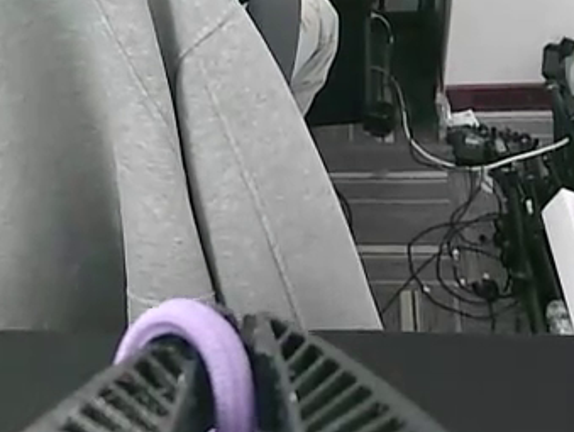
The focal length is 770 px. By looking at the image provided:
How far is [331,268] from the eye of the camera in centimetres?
66.4

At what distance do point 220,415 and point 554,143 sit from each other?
5.176 ft

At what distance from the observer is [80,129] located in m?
0.60

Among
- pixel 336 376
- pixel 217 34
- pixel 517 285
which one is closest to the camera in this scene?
pixel 336 376

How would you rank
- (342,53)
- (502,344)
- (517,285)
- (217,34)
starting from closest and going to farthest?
(502,344) → (217,34) → (517,285) → (342,53)

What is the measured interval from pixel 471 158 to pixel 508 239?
0.930ft

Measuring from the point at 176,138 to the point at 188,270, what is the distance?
0.359 ft

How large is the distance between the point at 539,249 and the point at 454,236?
24.3 centimetres

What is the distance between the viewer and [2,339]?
1.631 feet

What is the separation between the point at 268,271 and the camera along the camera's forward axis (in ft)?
2.08

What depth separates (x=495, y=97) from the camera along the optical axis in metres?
1.78

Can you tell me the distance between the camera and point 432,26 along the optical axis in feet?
5.85

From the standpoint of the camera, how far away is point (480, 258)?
155.5 centimetres

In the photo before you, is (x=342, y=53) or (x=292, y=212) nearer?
(x=292, y=212)

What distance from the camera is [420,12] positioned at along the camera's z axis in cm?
183.4

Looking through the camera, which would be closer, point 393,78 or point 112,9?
point 112,9

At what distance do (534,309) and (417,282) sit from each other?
0.27m

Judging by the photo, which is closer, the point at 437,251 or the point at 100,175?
the point at 100,175

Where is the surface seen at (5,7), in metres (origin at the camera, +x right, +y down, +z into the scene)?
(-0.187, -0.139, 0.506)

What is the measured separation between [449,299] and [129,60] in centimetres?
107.9

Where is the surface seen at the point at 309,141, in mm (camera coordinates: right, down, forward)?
(18, -61, 623)

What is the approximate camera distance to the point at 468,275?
1.52m

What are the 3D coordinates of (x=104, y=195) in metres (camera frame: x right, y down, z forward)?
(-0.156, -0.017, 0.652)
